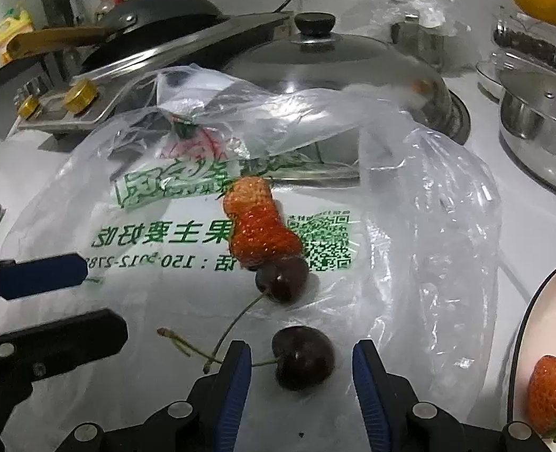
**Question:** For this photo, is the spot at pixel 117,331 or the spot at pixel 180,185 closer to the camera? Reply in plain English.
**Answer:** I'd say the spot at pixel 117,331.

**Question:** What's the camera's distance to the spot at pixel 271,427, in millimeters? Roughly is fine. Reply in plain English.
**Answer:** Roughly 123 mm.

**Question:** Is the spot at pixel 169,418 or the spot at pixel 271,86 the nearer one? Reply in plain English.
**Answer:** The spot at pixel 169,418 is closer.

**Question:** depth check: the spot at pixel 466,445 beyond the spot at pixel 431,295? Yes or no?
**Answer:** No

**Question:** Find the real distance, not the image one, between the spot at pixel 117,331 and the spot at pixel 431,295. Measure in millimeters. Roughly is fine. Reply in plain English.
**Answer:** Straight line: 113 mm.

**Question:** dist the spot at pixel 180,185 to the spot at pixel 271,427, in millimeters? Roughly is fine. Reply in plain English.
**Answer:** Looks like 192 mm.

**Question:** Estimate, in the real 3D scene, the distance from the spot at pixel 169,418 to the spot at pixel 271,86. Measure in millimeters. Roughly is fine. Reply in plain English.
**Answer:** Best guess: 268 mm.

